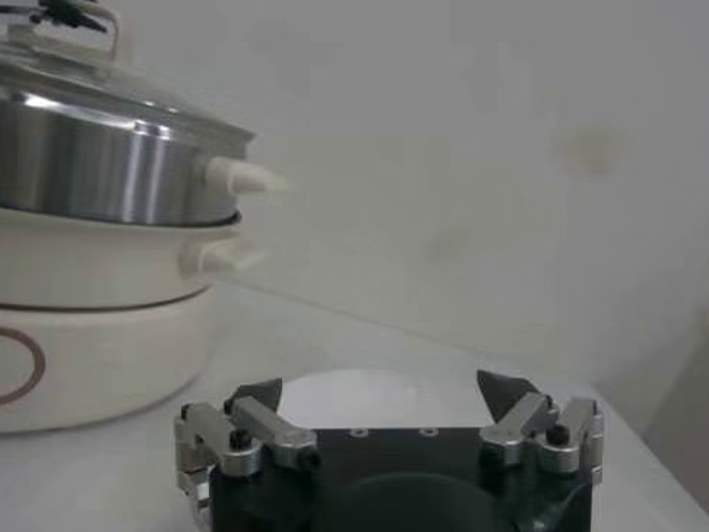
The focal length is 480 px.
Query: Is the covered steamer @ 35,157 further away from the camera than the white plate @ 328,393? Return a boolean.
Result: False
Query: Taking the point at 62,227 as the reference, how far behind it is the point at 164,430 in depth? No need to be exact.
Result: About 8 centimetres
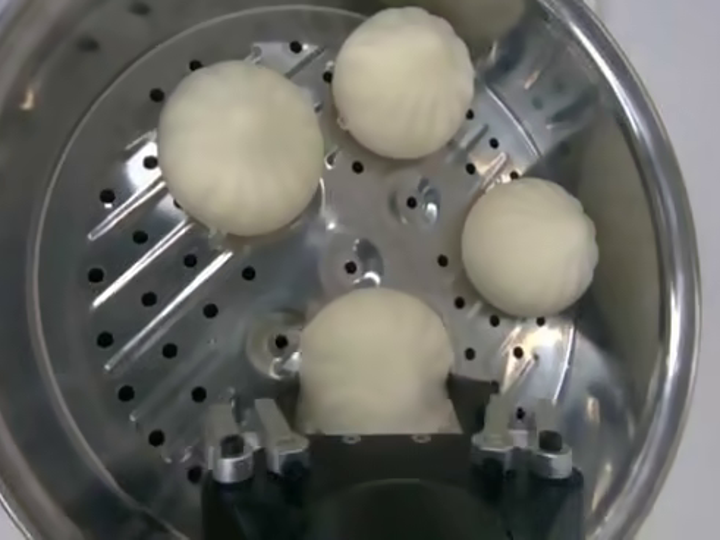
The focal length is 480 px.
Query: Is the perforated tray @ 175,278 further away from the camera than the point at 657,78? Return a boolean.
Result: False
Query: Taking the point at 181,140 as the reference, how far behind it is the point at 610,43 in depth? No need to be exact.
Result: About 4 centimetres
